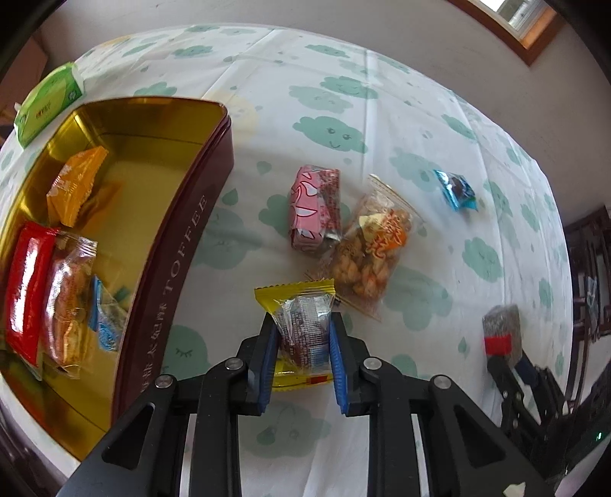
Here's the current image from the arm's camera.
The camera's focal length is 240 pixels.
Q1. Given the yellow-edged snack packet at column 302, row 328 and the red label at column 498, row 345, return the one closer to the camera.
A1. the yellow-edged snack packet

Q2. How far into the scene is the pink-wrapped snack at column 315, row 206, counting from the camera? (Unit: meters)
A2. about 0.128 meters

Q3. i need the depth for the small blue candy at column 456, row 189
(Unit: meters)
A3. about 0.176 meters

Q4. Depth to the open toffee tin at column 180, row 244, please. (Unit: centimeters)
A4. about 11.3 centimeters

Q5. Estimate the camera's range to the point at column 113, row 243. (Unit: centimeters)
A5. about 12.9 centimeters

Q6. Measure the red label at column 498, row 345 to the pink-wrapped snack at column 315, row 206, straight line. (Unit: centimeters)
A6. about 19.5 centimeters

